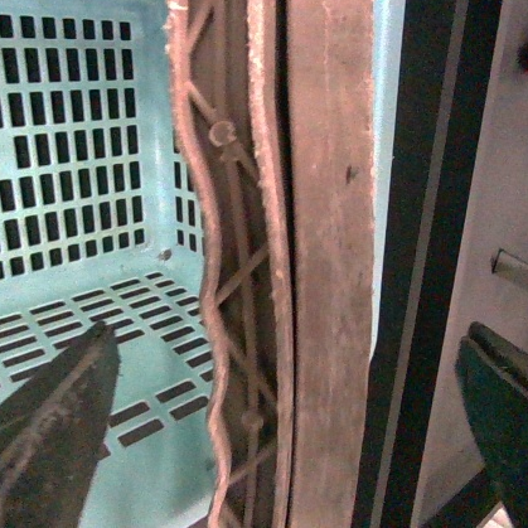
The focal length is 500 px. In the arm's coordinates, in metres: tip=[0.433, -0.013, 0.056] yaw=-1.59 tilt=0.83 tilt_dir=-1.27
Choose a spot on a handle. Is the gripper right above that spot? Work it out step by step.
Handle: at (320, 177)
Where the gripper would land: (283, 336)
Gap right in the image: about -0.007 m (measured parallel to the ground, though from here the point appears right of the landing spot)
Gap up in the image: about 0.035 m
Image right, in the arm's axes = (cos(yaw), sin(yaw)) = (cos(-1.59), sin(-1.59)) = (-0.019, -1.000)
Image up, in the arm's axes = (-sin(yaw), cos(yaw)) = (1.000, -0.019)
Move = gap right * image right + gap up * image up = -0.007 * (-0.019, -1.000) + 0.035 * (1.000, -0.019) = (0.035, 0.006) m
Goal = tip + move = (0.433, -0.013) + (0.035, 0.006) = (0.468, -0.007) m
Length of the move = sqrt(0.035^2 + 0.006^2) = 0.036 m
Lined up (within 0.02 m)? 0.036 >= 0.02, so no
